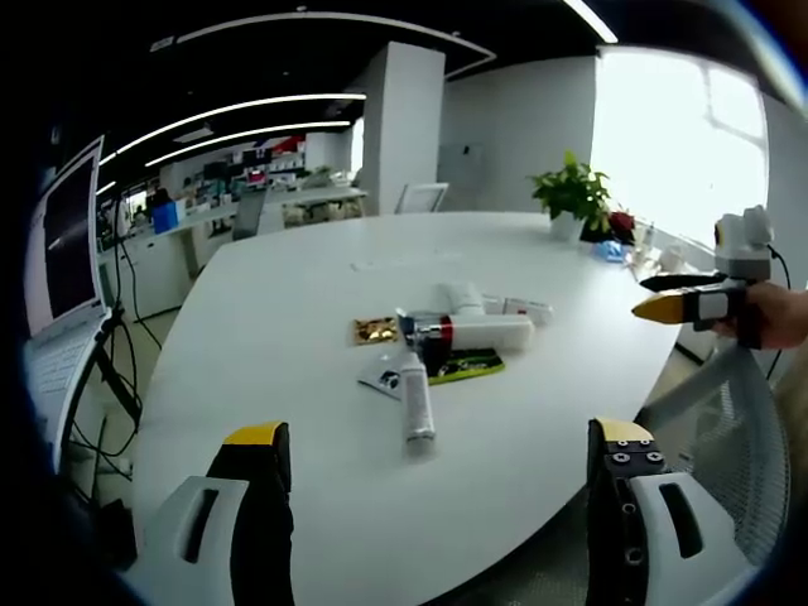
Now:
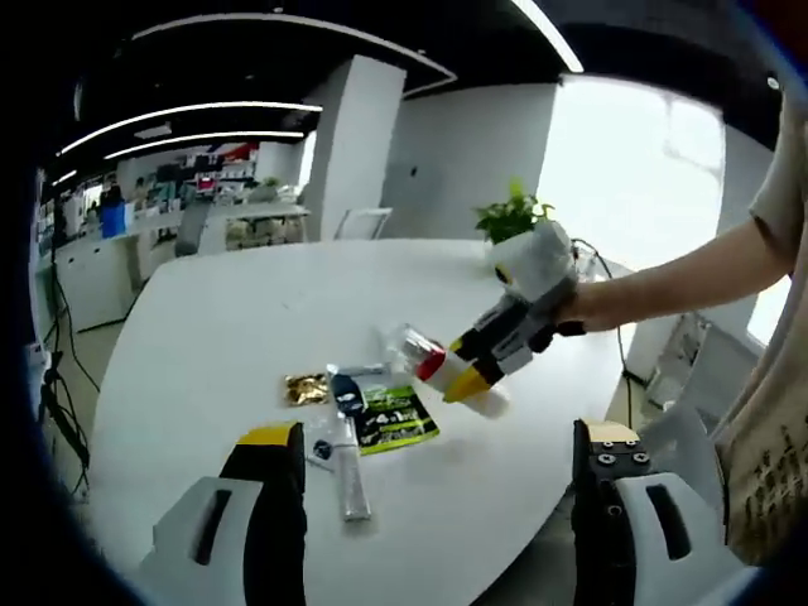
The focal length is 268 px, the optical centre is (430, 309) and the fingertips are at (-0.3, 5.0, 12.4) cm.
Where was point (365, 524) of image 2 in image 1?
[427, 444]
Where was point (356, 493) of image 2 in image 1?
[421, 414]
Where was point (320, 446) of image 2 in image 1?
[387, 376]
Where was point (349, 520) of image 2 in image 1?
[411, 439]
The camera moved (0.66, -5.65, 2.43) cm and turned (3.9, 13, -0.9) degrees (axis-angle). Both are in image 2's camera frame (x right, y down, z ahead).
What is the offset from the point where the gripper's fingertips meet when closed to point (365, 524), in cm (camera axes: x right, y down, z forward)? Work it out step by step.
Match in image 1: (427, 444)
Lens distortion: too large to triangulate
Estimated depth ~ 18.6 cm
Right of the camera ~ -6.1 cm
Down from the camera ~ 20.2 cm
From the fingertips = (right, down, depth) - fingertips = (-6.1, 20.2, 18.6) - (-0.3, 5.0, 12.4) = (-5.8, 15.2, 6.2) cm
Between the fingers? no
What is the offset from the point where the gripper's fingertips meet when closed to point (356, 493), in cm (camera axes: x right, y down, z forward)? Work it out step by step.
Match in image 1: (421, 414)
Lens distortion: too large to triangulate
Estimated depth ~ 19.3 cm
Right of the camera ~ -6.6 cm
Down from the camera ~ 16.5 cm
From the fingertips = (right, down, depth) - fingertips = (-6.6, 16.5, 19.3) - (-0.3, 5.0, 12.4) = (-6.3, 11.5, 6.9) cm
Between the fingers? no
